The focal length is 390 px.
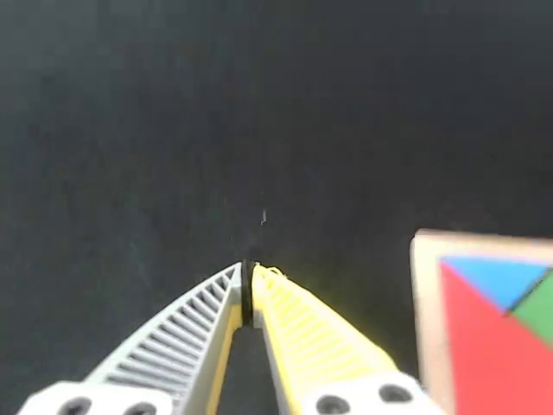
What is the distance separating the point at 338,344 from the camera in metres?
0.088

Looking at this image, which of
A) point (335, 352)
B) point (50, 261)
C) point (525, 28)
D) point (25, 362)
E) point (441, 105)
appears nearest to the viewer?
point (335, 352)

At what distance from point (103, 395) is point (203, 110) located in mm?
197

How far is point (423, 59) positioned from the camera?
0.258m

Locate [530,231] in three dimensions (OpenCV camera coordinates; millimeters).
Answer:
(130, 14, 194)

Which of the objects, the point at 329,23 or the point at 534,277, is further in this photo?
the point at 329,23

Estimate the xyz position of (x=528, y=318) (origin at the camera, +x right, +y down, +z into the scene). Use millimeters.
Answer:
(111, 49, 168)

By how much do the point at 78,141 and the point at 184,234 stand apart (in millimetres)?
94

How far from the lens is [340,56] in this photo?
0.263m

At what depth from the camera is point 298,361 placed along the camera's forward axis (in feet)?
0.279

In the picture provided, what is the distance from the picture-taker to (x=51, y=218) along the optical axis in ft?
0.693

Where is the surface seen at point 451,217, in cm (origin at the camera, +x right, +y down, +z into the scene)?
(9.3, 0.8, 20.0)

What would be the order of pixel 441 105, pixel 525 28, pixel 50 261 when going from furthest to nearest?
pixel 525 28 > pixel 441 105 > pixel 50 261

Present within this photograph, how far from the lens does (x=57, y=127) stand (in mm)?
242

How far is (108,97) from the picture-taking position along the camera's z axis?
0.252 metres

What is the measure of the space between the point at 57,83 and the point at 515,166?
11.12 inches

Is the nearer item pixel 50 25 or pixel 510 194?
pixel 510 194

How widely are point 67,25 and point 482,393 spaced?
334 mm

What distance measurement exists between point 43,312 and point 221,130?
0.435ft

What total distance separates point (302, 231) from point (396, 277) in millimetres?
49

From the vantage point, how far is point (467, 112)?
0.234 m

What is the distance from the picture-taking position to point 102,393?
0.229 feet

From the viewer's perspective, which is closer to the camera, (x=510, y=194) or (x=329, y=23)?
(x=510, y=194)
